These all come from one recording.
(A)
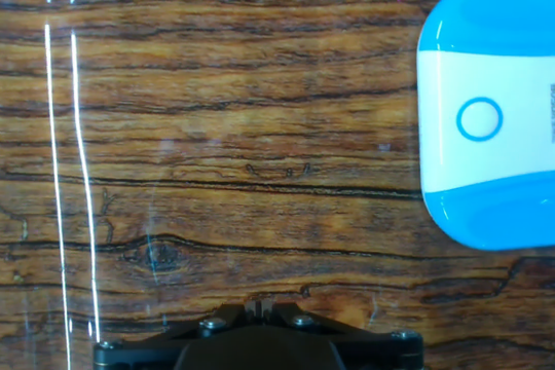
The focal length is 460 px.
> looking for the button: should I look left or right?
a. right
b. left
a
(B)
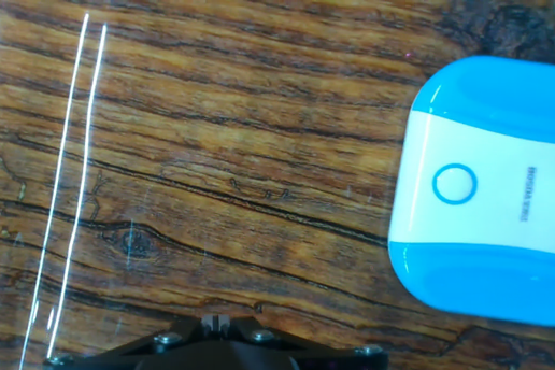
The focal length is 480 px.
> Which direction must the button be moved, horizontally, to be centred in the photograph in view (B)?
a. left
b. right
a
